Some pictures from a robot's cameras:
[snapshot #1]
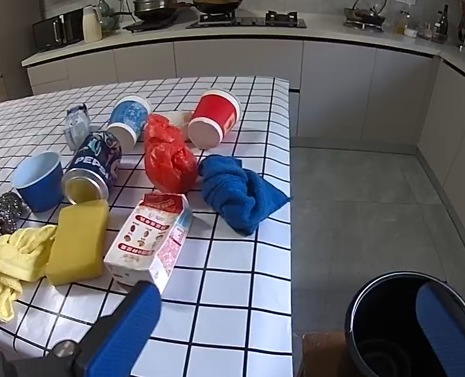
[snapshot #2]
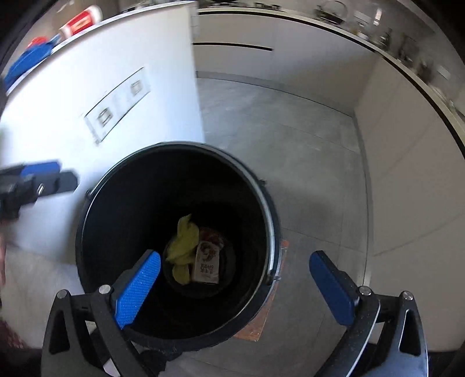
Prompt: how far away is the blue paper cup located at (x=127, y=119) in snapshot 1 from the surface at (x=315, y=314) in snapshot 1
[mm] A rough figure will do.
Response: 1002 millimetres

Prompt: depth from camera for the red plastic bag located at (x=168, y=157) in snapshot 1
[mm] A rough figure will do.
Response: 340 millimetres

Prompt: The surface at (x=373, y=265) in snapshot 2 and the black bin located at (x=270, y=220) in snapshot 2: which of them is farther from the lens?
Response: The surface at (x=373, y=265) in snapshot 2

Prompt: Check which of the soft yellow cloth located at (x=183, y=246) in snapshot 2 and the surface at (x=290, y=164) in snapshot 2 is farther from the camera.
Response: The surface at (x=290, y=164) in snapshot 2

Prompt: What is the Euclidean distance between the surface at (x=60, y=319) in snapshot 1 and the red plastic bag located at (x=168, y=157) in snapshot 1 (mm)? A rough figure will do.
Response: 209 millimetres

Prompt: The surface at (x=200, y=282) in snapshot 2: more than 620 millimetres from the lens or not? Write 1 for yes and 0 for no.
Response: 0

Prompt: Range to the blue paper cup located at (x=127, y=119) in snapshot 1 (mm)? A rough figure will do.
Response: 441 millimetres

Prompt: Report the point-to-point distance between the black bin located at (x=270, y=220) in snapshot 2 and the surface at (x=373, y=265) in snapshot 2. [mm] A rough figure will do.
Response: 892 millimetres

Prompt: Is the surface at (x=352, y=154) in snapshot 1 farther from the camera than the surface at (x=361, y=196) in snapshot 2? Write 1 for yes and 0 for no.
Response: 1

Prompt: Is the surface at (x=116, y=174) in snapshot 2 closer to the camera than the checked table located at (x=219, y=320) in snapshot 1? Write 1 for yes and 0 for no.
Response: 1

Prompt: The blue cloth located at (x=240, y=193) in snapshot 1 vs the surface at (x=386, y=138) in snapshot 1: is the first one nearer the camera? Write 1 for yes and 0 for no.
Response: 1

